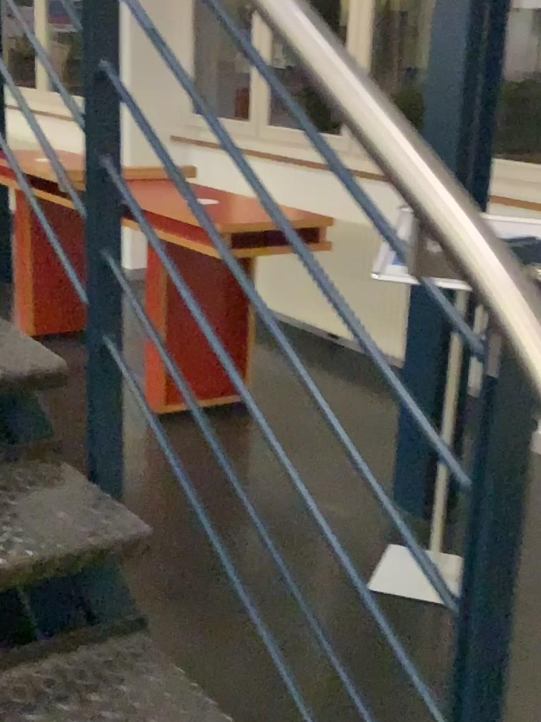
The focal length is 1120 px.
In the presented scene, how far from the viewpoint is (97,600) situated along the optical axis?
5.37 ft

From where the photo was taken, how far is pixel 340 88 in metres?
1.04

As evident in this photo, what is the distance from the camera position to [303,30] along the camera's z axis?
107cm

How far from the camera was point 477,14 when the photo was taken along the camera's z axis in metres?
3.35

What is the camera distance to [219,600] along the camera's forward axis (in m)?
3.15

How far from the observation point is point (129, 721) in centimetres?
140

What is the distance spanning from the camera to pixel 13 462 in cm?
175

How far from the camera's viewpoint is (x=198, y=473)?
4025 mm

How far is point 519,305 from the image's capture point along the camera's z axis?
0.91 metres
